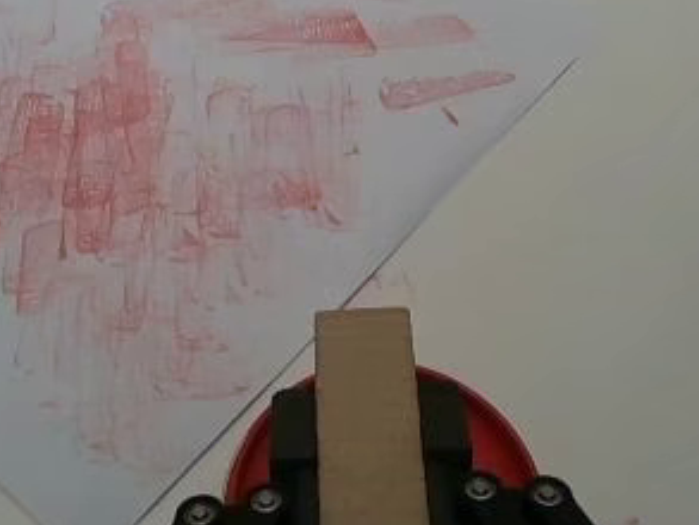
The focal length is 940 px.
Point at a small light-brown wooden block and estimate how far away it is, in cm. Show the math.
Position in the image: (373, 495)
Edge pixels: (317, 457), (420, 454)
Span in the image = sqrt((420 - 317)^2 + (457 - 454)^2) = 103 px
Actual span: about 1.6 cm
Distance = focal length * actual span / span in the image = 940 * 1.6 / 103 = 14.6 cm
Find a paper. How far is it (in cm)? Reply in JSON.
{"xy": [82, 87], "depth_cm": 25.7}
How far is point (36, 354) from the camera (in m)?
0.21
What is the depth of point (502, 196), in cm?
25.2
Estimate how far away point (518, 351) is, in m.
0.22
